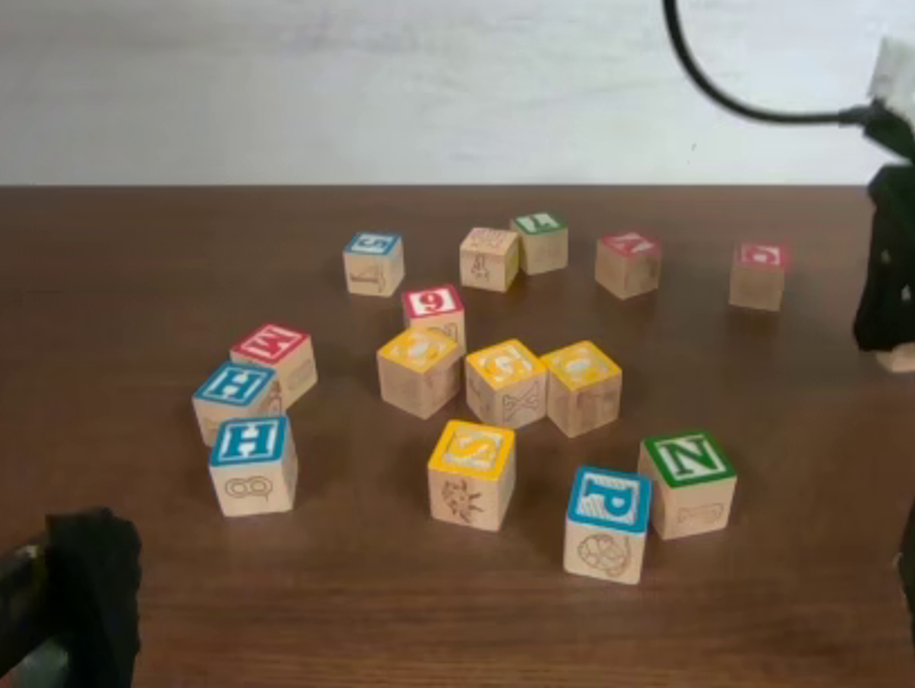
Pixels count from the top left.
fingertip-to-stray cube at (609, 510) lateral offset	4 cm to the right
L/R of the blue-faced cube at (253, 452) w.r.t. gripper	Left
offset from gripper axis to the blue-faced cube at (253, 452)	10 cm to the left, 13 cm down
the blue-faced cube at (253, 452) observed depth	31 cm
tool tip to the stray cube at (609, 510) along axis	14 cm
